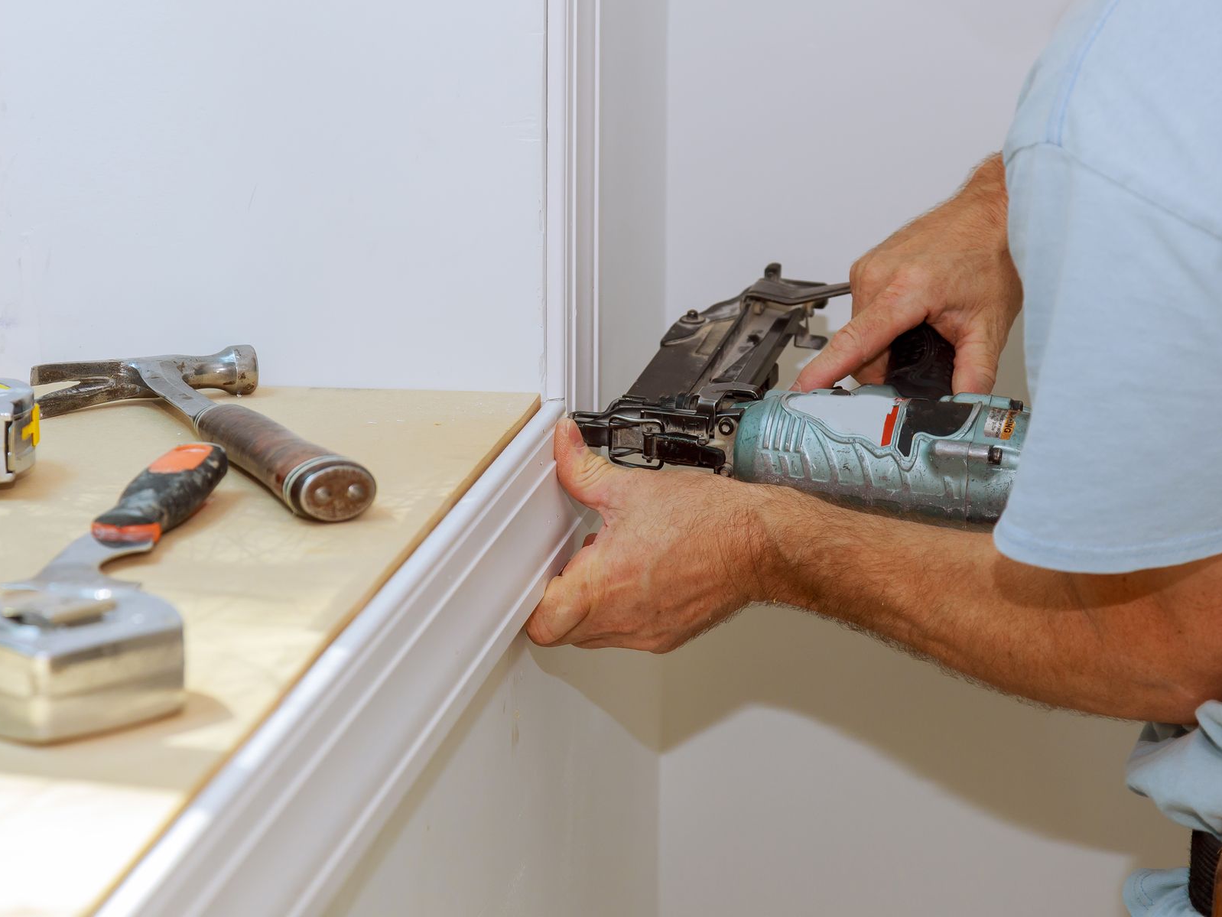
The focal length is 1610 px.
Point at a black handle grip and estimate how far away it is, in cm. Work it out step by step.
Pixel: (162, 495)
Edges: (101, 540), (222, 450)
Apparent span = √((222 - 101)² + (540 - 450)²) = 151 px
True span ≈ 7.2 cm
Depth = focal length × true span / apparent span = 1610 × 7.2 / 151 = 76.8 cm
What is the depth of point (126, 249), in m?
1.096
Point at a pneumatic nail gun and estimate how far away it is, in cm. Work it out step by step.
Pixel: (816, 427)
Edges: (578, 414), (1018, 453)
Apparent span = √((1018 - 578)² + (453 - 414)²) = 442 px
True span ≈ 27.5 cm
Depth = focal length × true span / apparent span = 1610 × 27.5 / 442 = 100.2 cm
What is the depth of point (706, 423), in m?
1.003
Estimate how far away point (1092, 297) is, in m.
0.753
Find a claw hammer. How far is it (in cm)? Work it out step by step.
Pixel: (221, 423)
Edges: (42, 364), (374, 493)
Apparent span = √((374 - 42)² + (493 - 364)²) = 356 px
True span ≈ 19.3 cm
Depth = focal length × true span / apparent span = 1610 × 19.3 / 356 = 87.3 cm
